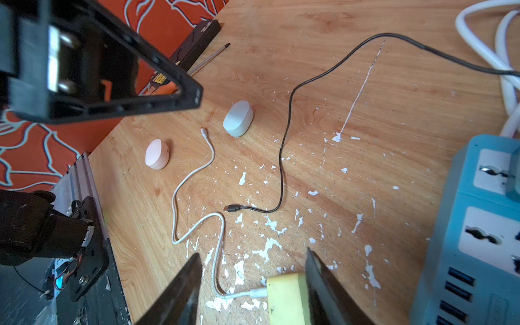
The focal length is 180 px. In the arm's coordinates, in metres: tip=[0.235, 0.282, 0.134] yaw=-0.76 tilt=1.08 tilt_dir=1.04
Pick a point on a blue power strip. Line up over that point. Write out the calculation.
Blue power strip: pixel (468, 287)
Going straight down, the gripper lands at: (296, 272)
Offset right in the picture ≈ 0.116 m
Offset up in the picture ≈ -0.009 m
Picture right, in the arm's axes = (cos(yaw), sin(yaw)) = (cos(-0.76), sin(-0.76)) = (0.725, -0.689)
Picture up, in the arm's axes = (-sin(yaw), cos(yaw)) = (0.689, 0.725)
Move = offset right · picture right + offset up · picture up = 0.116 · (0.725, -0.689) + (-0.009) · (0.689, 0.725) = (0.078, -0.086) m
Target = tip + move = (0.235, 0.282) + (0.078, -0.086) = (0.313, 0.196) m
Length of the move = √(0.078² + (-0.086)²) = 0.116 m
Lined up before moving (within 0.02 m)? 0.116 ≥ 0.02, so no
